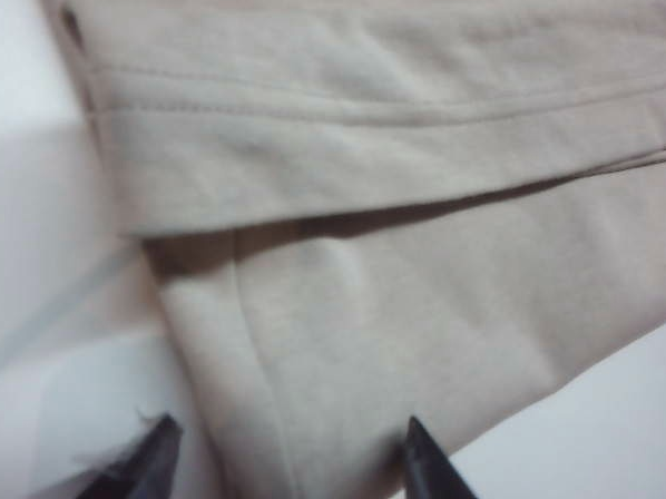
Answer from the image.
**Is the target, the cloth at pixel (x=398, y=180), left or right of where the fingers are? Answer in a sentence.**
To bring the tool in line with the cloth at pixel (x=398, y=180), nudge it right.

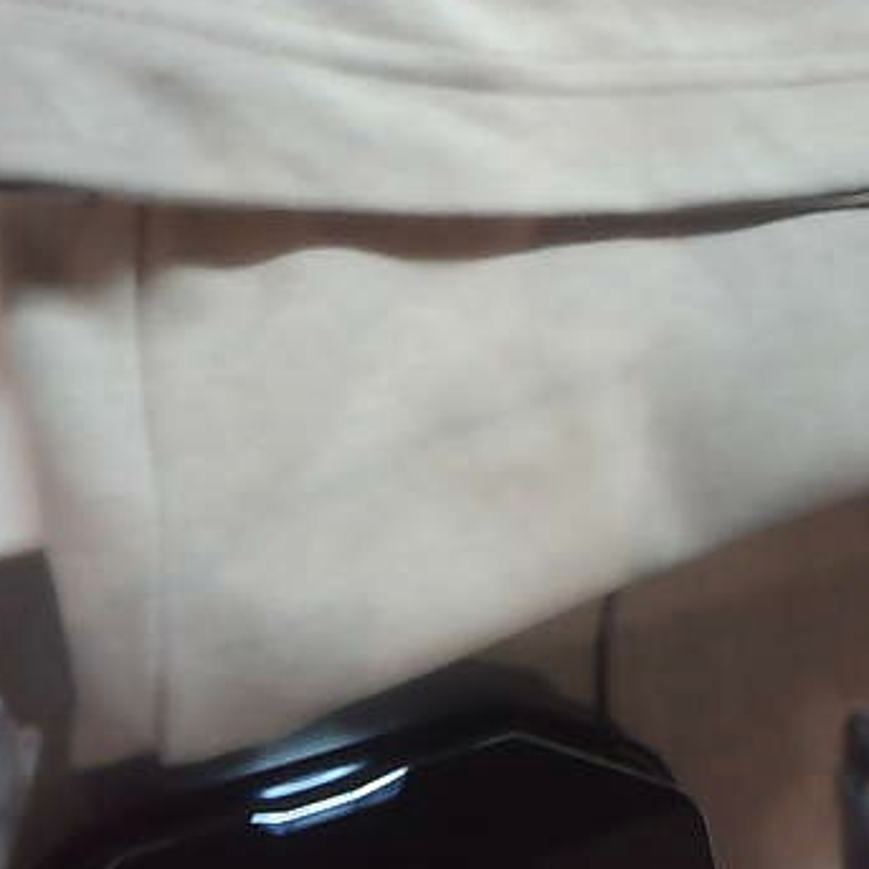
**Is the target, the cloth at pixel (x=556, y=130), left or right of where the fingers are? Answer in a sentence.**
To bring the tool in line with the cloth at pixel (x=556, y=130), nudge it right.

